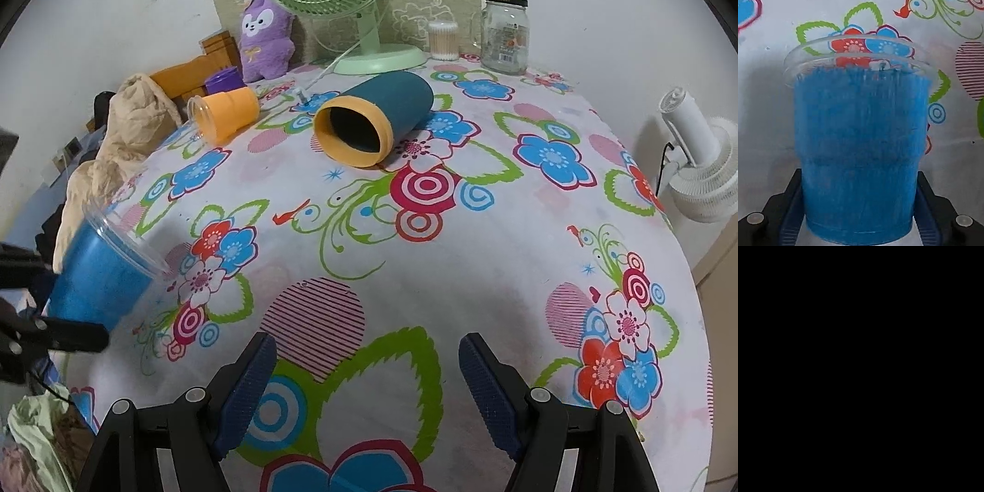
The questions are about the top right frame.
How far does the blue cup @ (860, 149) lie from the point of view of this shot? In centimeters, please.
8.6cm
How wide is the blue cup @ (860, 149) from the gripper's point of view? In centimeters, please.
5.6cm
